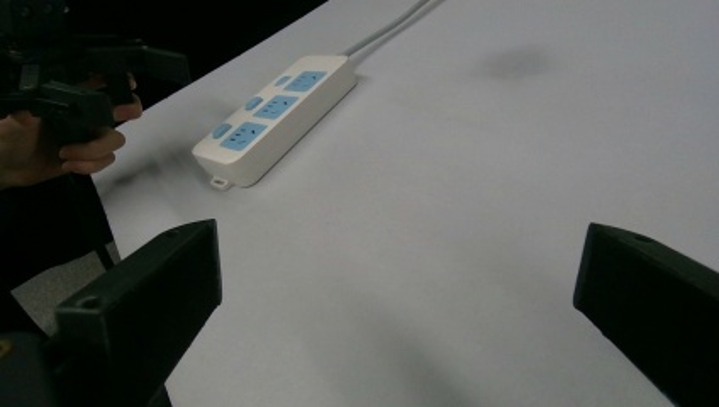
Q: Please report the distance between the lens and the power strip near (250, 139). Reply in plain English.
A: Around 11.9 in.
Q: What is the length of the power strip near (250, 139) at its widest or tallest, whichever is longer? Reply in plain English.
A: Around 6.6 in, longest side.
